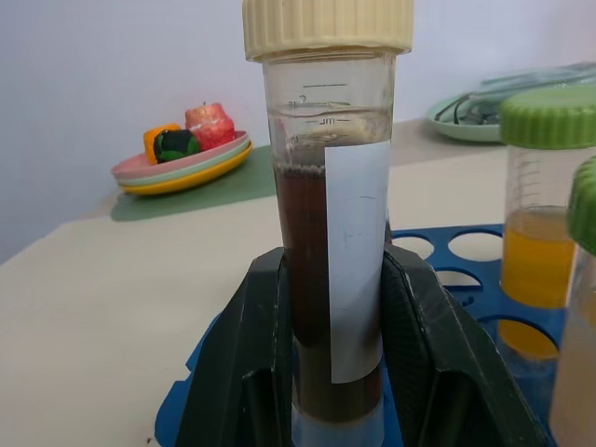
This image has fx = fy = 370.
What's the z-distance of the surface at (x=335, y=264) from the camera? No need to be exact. 77 millimeters.
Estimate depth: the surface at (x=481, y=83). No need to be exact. About 511 millimeters.
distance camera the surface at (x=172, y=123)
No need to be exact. Approximately 581 millimeters.
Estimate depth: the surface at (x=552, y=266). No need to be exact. The depth is 131 millimeters.
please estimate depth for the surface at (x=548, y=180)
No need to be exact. The camera is 117 millimeters from the surface at (x=548, y=180).
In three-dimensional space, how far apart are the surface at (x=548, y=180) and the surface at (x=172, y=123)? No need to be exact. It comes to 561 millimeters.
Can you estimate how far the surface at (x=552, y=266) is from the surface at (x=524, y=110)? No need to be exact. Close to 59 millimeters.
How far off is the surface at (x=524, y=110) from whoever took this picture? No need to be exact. 109 millimeters from the camera.
